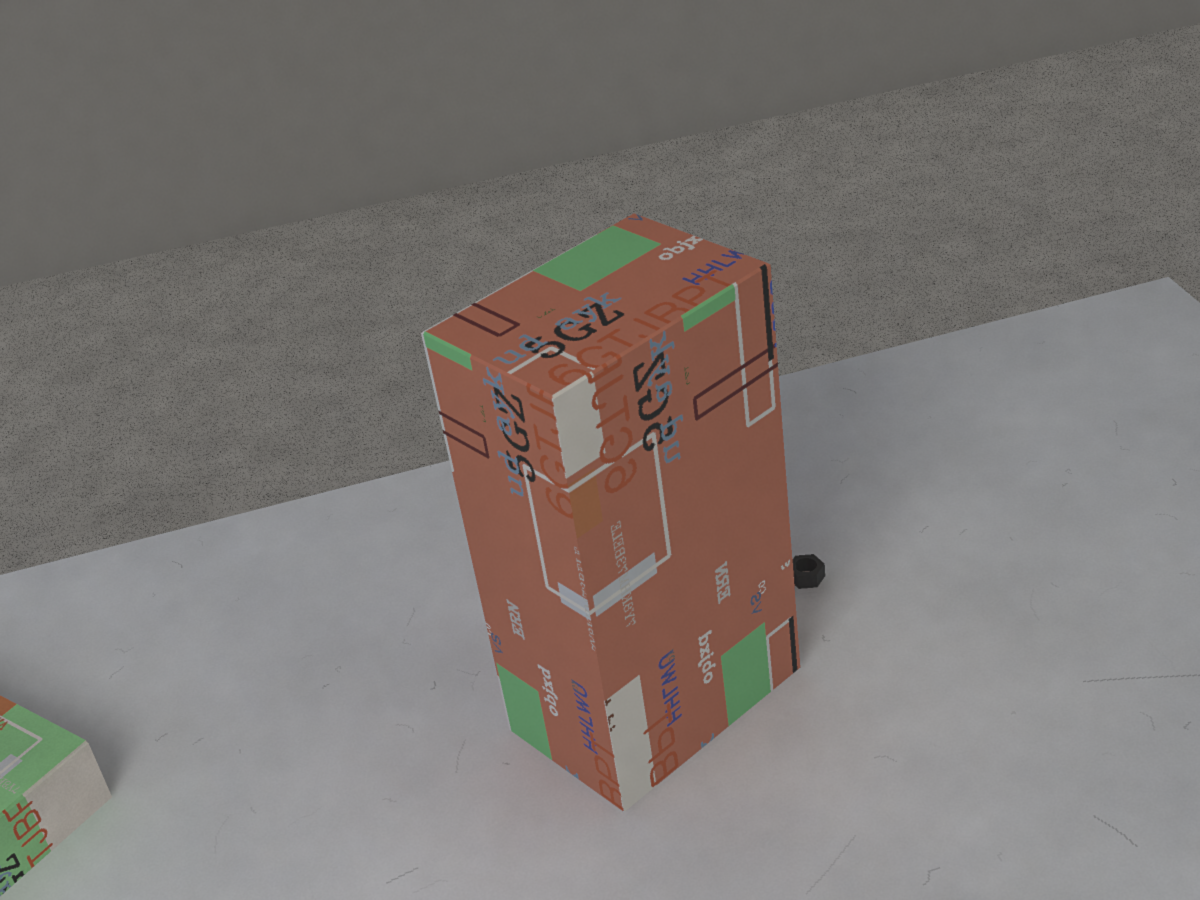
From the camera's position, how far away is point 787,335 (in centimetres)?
238.6

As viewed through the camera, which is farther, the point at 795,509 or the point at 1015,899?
the point at 795,509

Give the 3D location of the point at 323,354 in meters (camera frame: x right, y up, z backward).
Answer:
(-0.430, 0.148, -2.511)

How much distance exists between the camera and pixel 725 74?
115.73 inches

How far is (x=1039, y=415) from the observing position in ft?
2.33

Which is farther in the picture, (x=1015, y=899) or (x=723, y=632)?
(x=723, y=632)

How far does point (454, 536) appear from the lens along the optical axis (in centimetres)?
69.4

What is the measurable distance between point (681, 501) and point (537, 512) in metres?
0.05

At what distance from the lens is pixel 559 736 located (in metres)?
0.56

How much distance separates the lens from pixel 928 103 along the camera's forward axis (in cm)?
297.1

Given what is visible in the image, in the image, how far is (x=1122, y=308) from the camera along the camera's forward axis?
77.2 cm

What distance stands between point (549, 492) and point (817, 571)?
7.28 inches

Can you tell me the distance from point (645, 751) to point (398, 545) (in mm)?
186

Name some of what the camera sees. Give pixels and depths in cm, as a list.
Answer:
- box [624, 497]: 49.3 cm

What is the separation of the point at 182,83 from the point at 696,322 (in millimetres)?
2420

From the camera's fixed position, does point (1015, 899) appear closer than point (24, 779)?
Yes

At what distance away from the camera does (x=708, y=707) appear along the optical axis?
0.57 metres

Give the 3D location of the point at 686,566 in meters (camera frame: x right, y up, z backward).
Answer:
(0.028, -0.038, -0.528)
